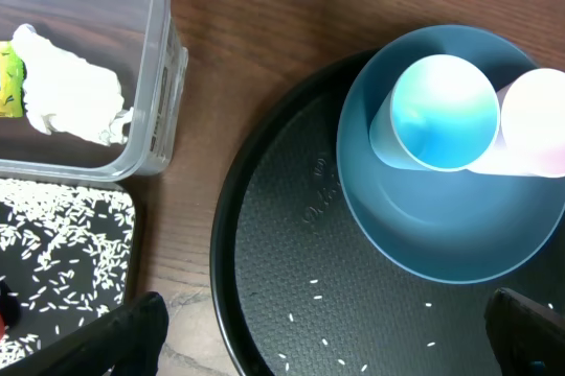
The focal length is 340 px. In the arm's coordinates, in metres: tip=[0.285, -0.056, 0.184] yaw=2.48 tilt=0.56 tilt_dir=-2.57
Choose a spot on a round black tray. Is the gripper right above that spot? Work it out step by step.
Round black tray: pixel (289, 240)
Going straight down, the gripper lands at: (280, 244)
Error right in the picture ≈ 0.007 m
Error up in the picture ≈ 0.003 m
Picture right, in the arm's axes = (cos(yaw), sin(yaw)) = (cos(2.48), sin(2.48)) = (-0.789, 0.614)
Picture up, in the arm's axes = (-sin(yaw), cos(yaw)) = (-0.614, -0.789)
Move = error right × picture right + error up × picture up = 0.007 × (-0.789, 0.614) + 0.003 × (-0.614, -0.789) = (-0.007, 0.002) m
Goal = tip + move = (0.285, -0.056) + (-0.007, 0.002) = (0.278, -0.054) m
Length of the move = √((-0.007)² + 0.002²) = 0.007 m
Lined up (within 0.02 m)? 0.007 < 0.02, so yes
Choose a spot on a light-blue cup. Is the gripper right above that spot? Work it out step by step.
Light-blue cup: pixel (435, 123)
Going straight down, the gripper lands at: (280, 244)
Error right in the picture ≈ 0.117 m
Error up in the picture ≈ 0.097 m
Picture right, in the arm's axes = (cos(yaw), sin(yaw)) = (cos(2.48), sin(2.48)) = (-0.789, 0.614)
Picture up, in the arm's axes = (-sin(yaw), cos(yaw)) = (-0.614, -0.789)
Move = error right × picture right + error up × picture up = 0.117 × (-0.789, 0.614) + 0.097 × (-0.614, -0.789) = (-0.152, -0.005) m
Goal = tip + move = (0.285, -0.056) + (-0.152, -0.005) = (0.133, -0.061) m
Length of the move = √((-0.152)² + (-0.005)²) = 0.152 m
Lined up (within 0.02 m)? 0.152 ≥ 0.02, so no
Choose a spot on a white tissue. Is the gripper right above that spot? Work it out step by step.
White tissue: pixel (72, 99)
Going straight down, the gripper lands at: (280, 244)
Error right in the picture ≈ -0.147 m
Error up in the picture ≈ 0.103 m
Picture right, in the arm's axes = (cos(yaw), sin(yaw)) = (cos(2.48), sin(2.48)) = (-0.789, 0.614)
Picture up, in the arm's axes = (-sin(yaw), cos(yaw)) = (-0.614, -0.789)
Move = error right × picture right + error up × picture up = -0.147 × (-0.789, 0.614) + 0.103 × (-0.614, -0.789) = (0.053, -0.172) m
Goal = tip + move = (0.285, -0.056) + (0.053, -0.172) = (0.338, -0.228) m
Length of the move = √(0.053² + (-0.172)²) = 0.180 m
Lined up (within 0.02 m)? 0.180 ≥ 0.02, so no
